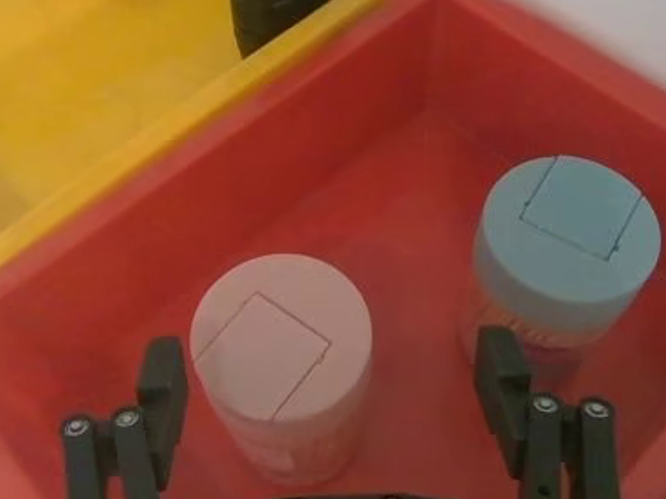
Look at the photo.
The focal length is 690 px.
The depth gap between the pink jar at (279, 361) and the farther spot at pixel (174, 235) is 2.7 inches.
Of the pair the spot at pixel (228, 53) and the spot at pixel (598, 302), the one farther out is the spot at pixel (228, 53).
Of the spot at pixel (39, 91) and the spot at pixel (302, 223), the lower depth value goes to the spot at pixel (302, 223).
The camera sees the spot at pixel (20, 111) at a depth of 13.3 inches.
Relative to the camera, the spot at pixel (372, 302) sits at a depth of 10.9 inches.
The distance separating the pink jar at (279, 361) and the spot at pixel (302, 223) is roughly 4.7 inches.
The real-world distance between the spot at pixel (20, 111) and the spot at pixel (372, 302) is approximately 8.0 inches.
